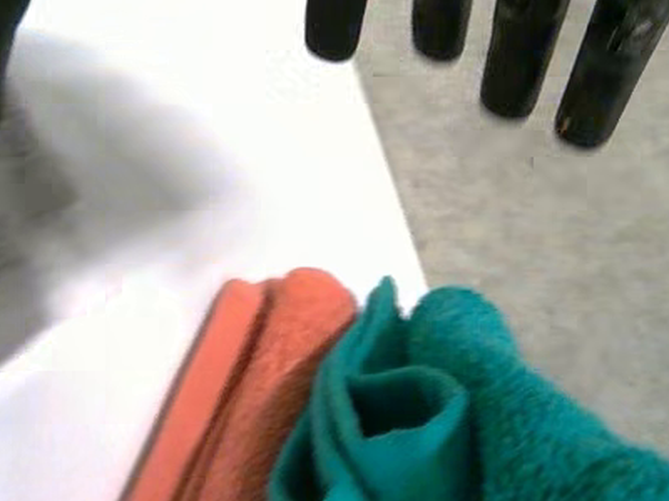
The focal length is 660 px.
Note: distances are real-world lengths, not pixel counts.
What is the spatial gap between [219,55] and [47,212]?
157 millimetres

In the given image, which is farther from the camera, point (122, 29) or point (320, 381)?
point (122, 29)

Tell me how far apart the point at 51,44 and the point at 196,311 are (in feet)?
0.35

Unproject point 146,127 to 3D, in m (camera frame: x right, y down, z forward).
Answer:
(-0.072, -0.047, 0.253)

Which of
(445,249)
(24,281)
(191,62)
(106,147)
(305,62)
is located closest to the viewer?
(24,281)

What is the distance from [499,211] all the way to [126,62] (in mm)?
378

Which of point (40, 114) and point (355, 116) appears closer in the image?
point (40, 114)

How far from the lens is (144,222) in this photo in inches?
9.32

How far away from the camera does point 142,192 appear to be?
0.24 metres

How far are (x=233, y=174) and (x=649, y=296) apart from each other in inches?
15.50

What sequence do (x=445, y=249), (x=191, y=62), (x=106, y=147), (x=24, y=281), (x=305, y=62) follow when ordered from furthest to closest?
(x=445, y=249) → (x=305, y=62) → (x=191, y=62) → (x=106, y=147) → (x=24, y=281)

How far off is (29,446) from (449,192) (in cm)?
44.7

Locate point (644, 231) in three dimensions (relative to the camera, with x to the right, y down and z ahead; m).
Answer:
(0.246, -0.015, 0.530)

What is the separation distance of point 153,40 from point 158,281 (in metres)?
0.10

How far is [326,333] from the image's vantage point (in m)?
0.25

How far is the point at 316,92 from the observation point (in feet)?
1.46

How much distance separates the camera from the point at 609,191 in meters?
0.53

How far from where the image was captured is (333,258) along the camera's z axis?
0.40 m

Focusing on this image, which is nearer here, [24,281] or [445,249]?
[24,281]

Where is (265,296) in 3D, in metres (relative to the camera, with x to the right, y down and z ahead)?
(-0.029, 0.019, 0.273)

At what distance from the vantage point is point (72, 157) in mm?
212

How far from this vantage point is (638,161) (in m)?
0.51

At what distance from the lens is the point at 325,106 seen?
1.488 ft
